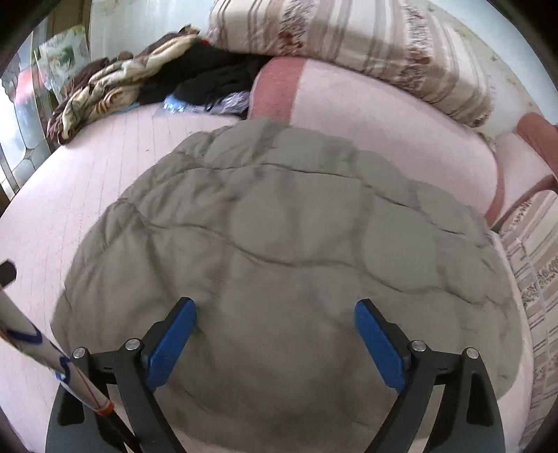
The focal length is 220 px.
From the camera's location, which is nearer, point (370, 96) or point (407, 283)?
point (407, 283)

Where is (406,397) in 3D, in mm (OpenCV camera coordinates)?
(40, 49, 43)

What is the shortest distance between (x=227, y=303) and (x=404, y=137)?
0.475 m

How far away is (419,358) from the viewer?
0.193 feet

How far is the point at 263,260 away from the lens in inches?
6.29

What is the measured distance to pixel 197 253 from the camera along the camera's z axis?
0.158 metres

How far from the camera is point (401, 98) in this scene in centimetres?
35.2

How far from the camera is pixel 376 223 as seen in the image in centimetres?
18.2

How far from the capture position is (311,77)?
0.338m

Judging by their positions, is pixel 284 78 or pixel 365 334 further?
pixel 284 78

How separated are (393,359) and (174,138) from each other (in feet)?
1.751

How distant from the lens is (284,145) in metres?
0.236

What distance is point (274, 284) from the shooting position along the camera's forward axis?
150mm

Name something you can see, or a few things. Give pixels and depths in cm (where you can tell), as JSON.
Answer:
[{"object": "pink bolster", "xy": [384, 115], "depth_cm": 35.9}, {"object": "grey-green quilted jacket", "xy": [289, 251]}]

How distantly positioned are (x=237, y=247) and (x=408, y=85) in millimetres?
590

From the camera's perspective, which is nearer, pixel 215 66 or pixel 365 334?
pixel 365 334

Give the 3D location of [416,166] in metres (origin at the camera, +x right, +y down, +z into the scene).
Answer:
(0.336, -0.175, 0.408)

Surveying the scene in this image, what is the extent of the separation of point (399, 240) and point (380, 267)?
0.127 ft
